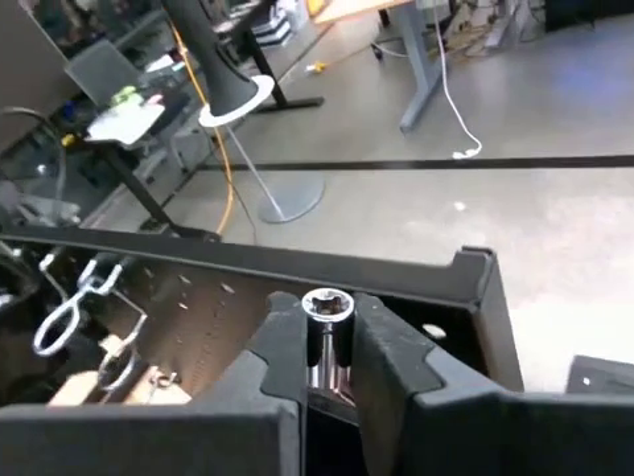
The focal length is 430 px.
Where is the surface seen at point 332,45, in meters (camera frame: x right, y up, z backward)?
(0.130, 1.731, -3.870)

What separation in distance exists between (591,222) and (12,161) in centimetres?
343.8

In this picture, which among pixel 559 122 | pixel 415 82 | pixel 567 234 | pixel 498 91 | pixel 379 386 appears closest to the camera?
pixel 379 386

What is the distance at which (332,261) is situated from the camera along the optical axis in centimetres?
16.0

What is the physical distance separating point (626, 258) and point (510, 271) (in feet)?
1.064

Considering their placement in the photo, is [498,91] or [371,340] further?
[498,91]

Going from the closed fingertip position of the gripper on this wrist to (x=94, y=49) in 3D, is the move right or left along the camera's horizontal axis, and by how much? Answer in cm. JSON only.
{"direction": "left", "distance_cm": 166.4}

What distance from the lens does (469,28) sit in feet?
9.672

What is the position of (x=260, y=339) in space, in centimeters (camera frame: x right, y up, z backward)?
(-1.0, -1.8, -7.7)

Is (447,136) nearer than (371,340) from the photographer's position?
No

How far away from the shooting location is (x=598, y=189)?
1.612m

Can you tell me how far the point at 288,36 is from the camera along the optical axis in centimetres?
445.0

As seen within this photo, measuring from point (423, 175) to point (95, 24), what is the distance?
2.876m

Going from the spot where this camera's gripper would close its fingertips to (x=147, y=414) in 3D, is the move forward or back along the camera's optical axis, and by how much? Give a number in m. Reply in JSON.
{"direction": "back", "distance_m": 0.075}

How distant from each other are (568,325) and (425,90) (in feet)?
5.301

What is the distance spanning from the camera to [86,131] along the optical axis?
2201 millimetres

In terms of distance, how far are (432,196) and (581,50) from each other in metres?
1.163

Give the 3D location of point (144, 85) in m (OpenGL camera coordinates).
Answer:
(-0.995, 0.879, -2.391)

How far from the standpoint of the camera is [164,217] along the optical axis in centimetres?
264.5

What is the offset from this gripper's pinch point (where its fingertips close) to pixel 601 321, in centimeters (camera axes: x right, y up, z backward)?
(80.7, -22.1, -116.5)

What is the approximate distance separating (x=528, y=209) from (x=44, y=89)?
124.22 inches

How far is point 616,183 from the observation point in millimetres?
1599

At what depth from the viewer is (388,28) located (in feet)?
11.017

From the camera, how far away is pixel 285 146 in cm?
289.9

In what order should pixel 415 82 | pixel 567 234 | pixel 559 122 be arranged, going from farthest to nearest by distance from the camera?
pixel 415 82 → pixel 559 122 → pixel 567 234

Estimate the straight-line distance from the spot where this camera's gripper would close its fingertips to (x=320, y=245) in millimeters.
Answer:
1913

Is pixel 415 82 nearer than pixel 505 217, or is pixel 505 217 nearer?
pixel 505 217
